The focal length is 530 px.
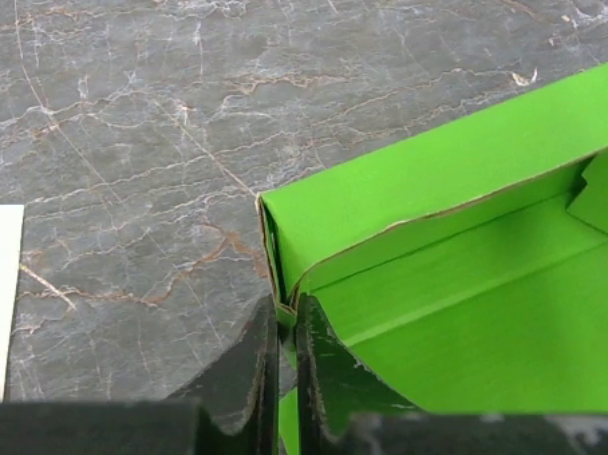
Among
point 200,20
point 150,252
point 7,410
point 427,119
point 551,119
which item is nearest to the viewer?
point 7,410

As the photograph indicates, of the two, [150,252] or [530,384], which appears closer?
[530,384]

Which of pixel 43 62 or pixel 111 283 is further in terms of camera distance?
pixel 43 62

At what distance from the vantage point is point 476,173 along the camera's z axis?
0.377 feet

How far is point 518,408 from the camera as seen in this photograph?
0.17 metres

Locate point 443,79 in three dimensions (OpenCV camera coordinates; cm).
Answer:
(5.9, -6.3, 22.5)

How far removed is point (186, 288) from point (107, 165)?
63 mm

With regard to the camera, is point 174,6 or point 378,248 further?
point 174,6

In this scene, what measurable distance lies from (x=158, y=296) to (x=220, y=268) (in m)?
0.02

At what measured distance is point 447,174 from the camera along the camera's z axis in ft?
0.38

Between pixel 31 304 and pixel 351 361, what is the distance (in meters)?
0.14

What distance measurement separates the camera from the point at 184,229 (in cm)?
20.0

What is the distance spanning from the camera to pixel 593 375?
0.575 ft

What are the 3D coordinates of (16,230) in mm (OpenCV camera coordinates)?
(-110, 1, 199)

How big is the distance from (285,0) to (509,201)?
0.14 m

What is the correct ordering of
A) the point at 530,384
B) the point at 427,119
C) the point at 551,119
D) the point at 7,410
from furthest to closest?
the point at 427,119 > the point at 530,384 > the point at 551,119 > the point at 7,410

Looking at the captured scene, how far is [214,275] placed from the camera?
0.19 metres

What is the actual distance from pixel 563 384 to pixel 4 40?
0.27 meters

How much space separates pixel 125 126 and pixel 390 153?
13.8cm

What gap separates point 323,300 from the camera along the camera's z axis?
0.18 meters

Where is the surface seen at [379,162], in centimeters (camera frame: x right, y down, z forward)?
(1.7, -1.4, 11.8)

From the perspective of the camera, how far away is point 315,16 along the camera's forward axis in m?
0.24

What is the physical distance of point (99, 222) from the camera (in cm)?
20.1
